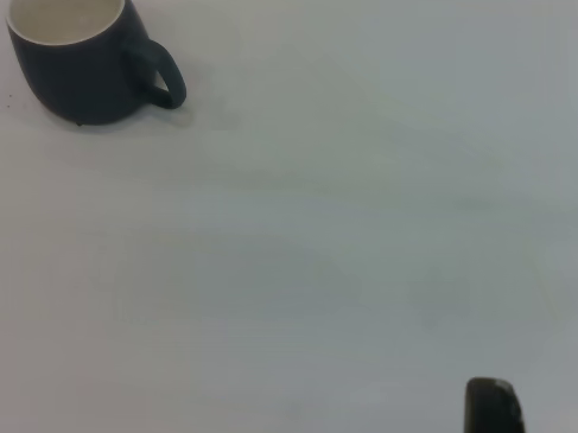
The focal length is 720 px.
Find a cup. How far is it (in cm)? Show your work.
Position in the image: (90, 62)
Opposite edges: (28, 81), (141, 24)
Apparent span = √((141 − 28)² + (81 − 24)²) = 127 px
Actual span ≈ 9.2 cm
Depth = focal length × actual span ÷ apparent span = 720 × 9.2 ÷ 127 = 52.2 cm
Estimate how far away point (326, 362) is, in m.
0.48
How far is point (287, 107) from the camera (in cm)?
58.2
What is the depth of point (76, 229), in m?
0.52
